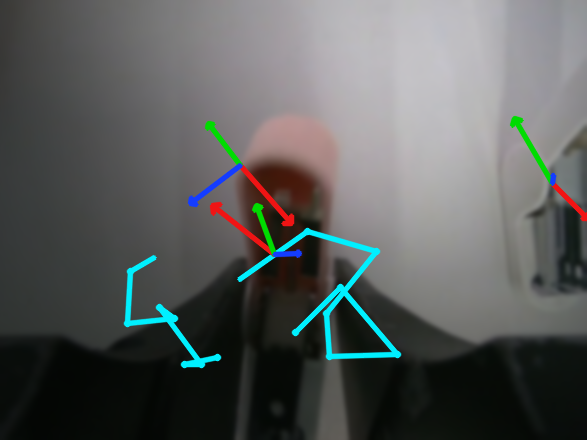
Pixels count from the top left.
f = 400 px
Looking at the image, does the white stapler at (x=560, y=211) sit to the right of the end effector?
yes

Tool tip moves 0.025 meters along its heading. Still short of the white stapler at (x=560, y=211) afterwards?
no

